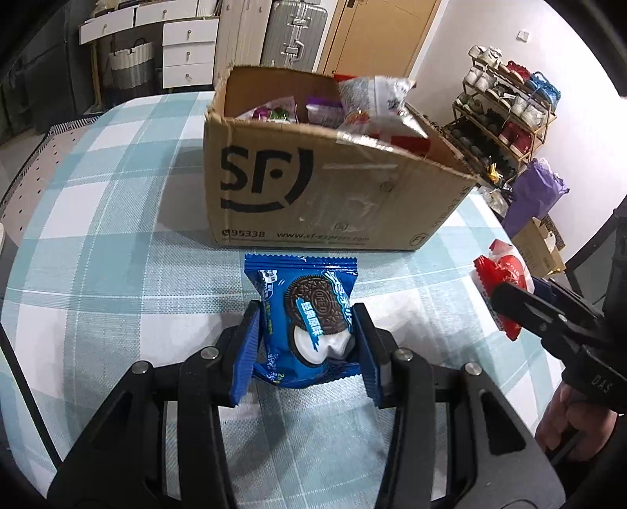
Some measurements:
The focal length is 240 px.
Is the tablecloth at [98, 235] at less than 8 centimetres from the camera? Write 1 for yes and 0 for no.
0
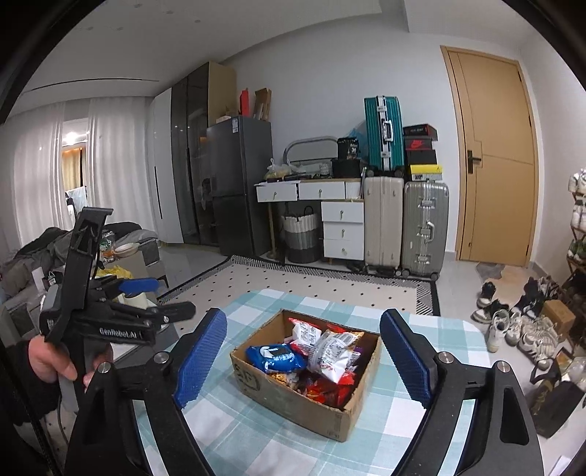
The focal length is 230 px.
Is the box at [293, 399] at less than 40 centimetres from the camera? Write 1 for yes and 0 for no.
1
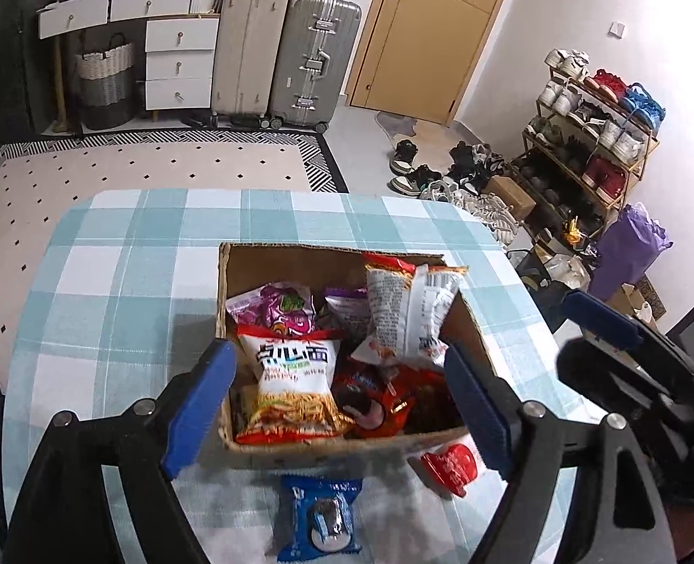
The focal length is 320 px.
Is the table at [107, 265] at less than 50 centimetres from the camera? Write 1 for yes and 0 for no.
1
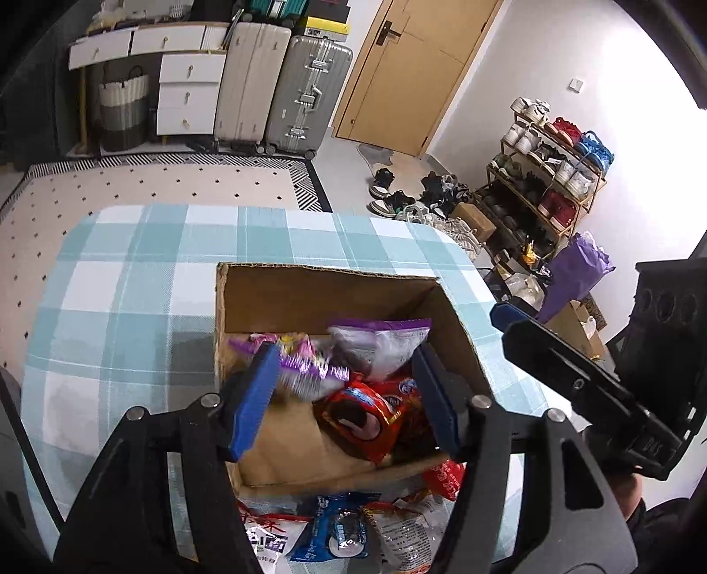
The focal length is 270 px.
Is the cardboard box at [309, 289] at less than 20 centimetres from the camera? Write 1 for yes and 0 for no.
0
